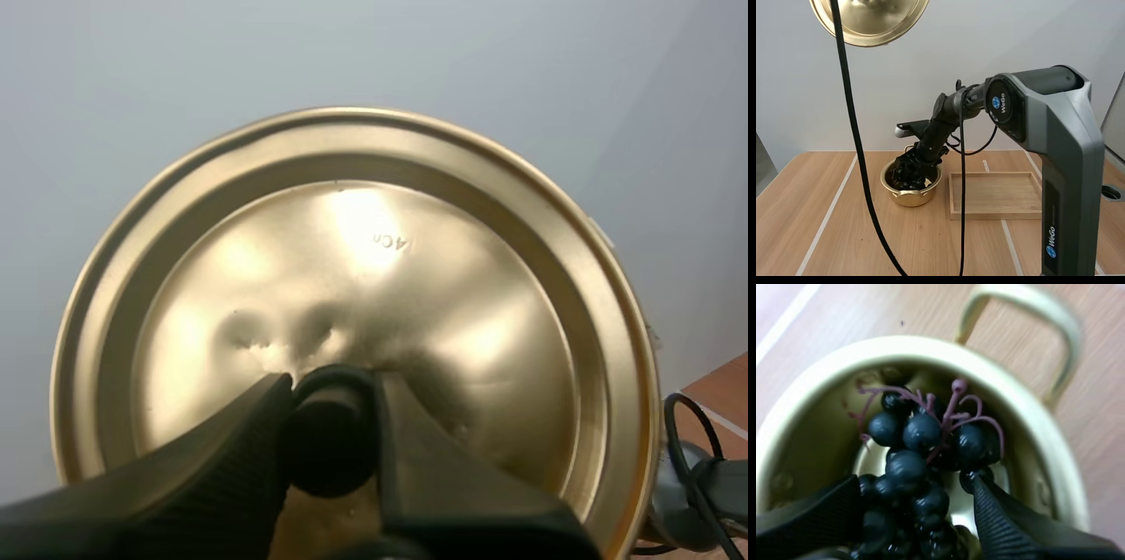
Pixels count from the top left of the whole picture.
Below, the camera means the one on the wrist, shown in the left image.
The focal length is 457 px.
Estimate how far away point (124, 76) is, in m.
0.364
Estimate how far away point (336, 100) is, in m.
0.417
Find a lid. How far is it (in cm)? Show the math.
Position in the image: (350, 256)
Endpoints: (81, 275), (651, 354)
Span in pixels = sqrt((651 - 81)**2 + (354 - 275)**2) = 575 px
Physical span ~ 16.7 cm
Depth = focal length * physical span / span in pixels = 457 * 16.7 / 575 = 13.3 cm
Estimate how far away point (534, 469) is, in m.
0.134
